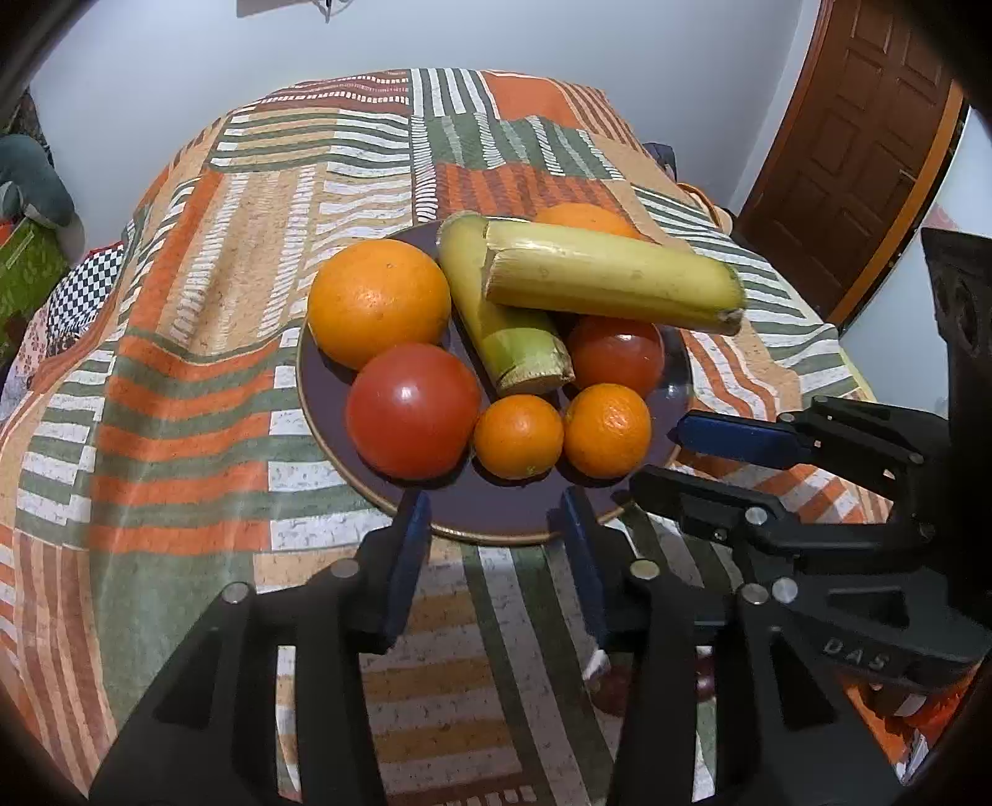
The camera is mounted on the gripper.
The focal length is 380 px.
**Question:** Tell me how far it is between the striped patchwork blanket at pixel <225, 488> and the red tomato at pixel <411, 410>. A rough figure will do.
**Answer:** about 10 cm

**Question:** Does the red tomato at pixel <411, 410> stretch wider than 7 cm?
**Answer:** no

